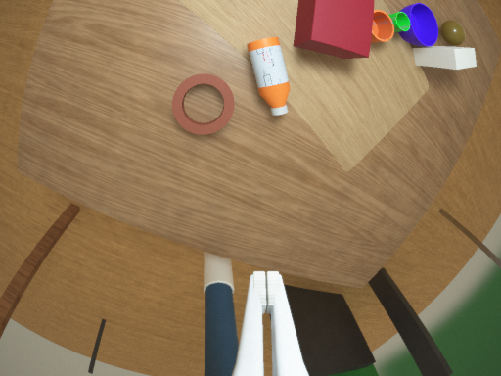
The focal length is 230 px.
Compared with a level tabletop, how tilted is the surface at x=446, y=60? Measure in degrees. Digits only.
90
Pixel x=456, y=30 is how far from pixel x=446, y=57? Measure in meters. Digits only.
0.15
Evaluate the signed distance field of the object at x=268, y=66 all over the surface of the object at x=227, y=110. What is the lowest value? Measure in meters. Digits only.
0.05
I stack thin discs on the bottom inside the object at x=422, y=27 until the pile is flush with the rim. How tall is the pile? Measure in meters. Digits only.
0.05
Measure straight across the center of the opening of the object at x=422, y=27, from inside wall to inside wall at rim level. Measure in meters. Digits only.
0.10
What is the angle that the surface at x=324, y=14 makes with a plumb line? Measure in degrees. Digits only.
90
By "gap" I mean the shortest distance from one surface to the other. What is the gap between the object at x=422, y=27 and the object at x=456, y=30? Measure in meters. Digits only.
0.07
